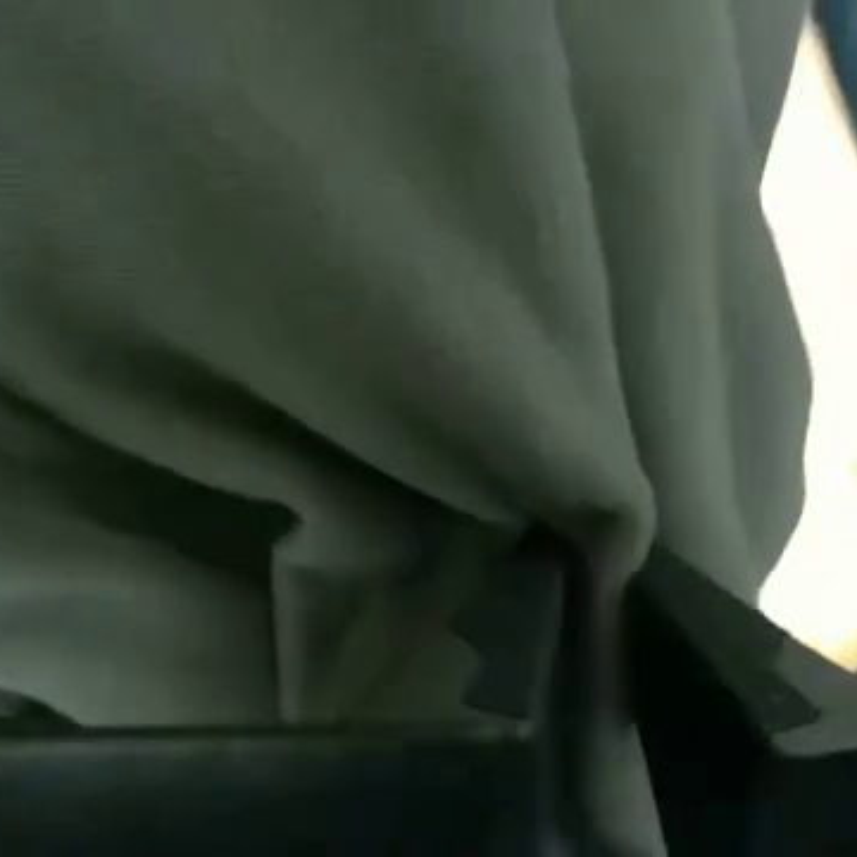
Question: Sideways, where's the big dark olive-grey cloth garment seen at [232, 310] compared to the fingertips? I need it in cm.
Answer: Left: 5.1 cm.

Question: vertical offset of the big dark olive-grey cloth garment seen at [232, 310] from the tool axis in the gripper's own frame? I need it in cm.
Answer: Up: 3.4 cm.

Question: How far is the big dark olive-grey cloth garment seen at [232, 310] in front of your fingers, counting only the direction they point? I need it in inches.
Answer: 0.5 in.

